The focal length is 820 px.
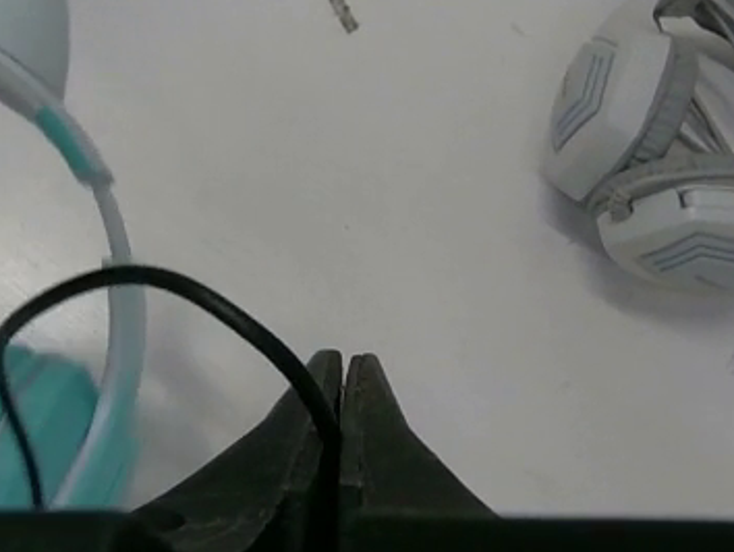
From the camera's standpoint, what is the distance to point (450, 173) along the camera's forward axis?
49.1 cm

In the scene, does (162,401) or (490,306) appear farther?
(490,306)

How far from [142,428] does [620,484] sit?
258mm

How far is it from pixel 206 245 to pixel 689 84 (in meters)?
0.276

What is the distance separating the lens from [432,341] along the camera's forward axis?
456mm

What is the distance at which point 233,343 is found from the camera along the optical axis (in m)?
0.441

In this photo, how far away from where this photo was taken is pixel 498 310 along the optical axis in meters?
0.467

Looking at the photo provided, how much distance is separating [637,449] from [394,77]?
264mm

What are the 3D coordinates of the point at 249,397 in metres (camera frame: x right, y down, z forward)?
(-0.062, 0.064, 0.433)

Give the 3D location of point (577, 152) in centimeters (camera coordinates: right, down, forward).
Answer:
(11.3, -6.6, 43.4)

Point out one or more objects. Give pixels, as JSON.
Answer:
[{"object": "teal cup", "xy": [63, 401]}, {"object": "thin black cable", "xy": [129, 274]}]

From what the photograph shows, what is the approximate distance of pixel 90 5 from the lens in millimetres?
496

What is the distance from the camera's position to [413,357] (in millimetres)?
452

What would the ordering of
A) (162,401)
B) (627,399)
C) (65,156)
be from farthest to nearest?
(627,399)
(162,401)
(65,156)

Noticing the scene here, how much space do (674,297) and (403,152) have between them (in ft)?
0.606

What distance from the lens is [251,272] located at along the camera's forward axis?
0.456 meters

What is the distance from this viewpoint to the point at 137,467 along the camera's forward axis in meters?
0.416

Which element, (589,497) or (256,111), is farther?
(256,111)
